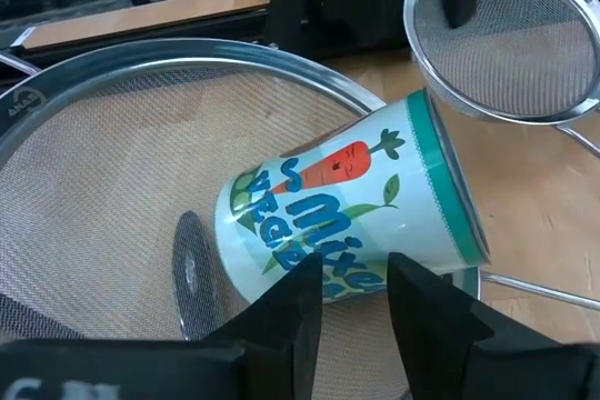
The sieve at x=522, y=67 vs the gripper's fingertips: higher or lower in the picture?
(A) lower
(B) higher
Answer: (B) higher
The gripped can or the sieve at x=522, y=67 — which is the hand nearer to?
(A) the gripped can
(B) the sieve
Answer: (A) the gripped can
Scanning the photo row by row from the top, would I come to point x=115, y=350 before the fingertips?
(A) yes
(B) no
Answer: (B) no
